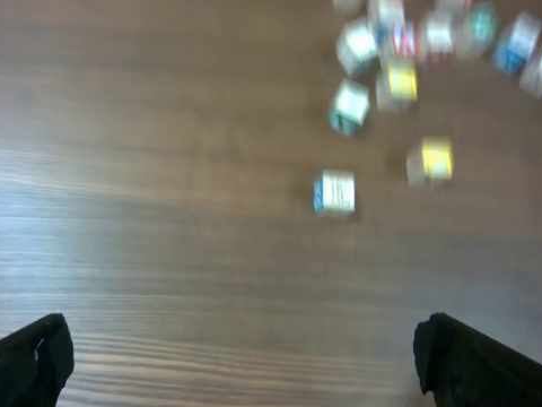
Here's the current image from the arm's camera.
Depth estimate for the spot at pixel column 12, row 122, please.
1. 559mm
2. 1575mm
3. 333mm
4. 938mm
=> 3
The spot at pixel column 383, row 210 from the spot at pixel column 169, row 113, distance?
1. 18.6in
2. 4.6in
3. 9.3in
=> 3
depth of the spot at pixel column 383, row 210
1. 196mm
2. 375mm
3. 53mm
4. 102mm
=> 2
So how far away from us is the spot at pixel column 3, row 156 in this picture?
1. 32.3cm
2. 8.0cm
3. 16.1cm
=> 1
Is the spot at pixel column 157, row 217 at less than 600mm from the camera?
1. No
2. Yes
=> 2
